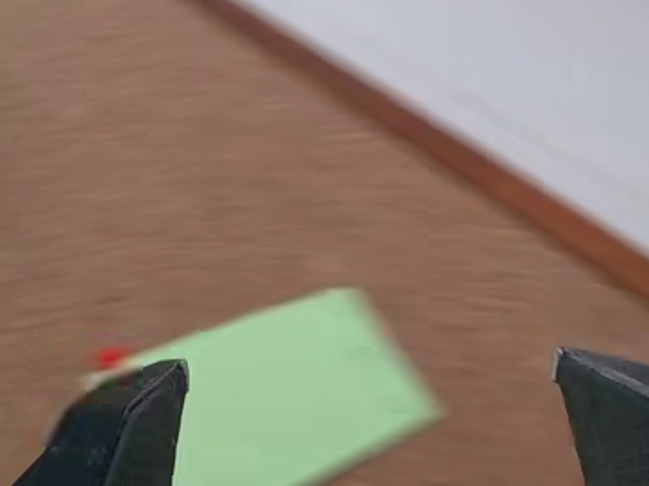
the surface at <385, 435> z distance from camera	7 in
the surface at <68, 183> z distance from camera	9 in
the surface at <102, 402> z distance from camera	3 in
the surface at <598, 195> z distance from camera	10 in
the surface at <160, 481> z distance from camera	3 in
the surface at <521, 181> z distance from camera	10 in
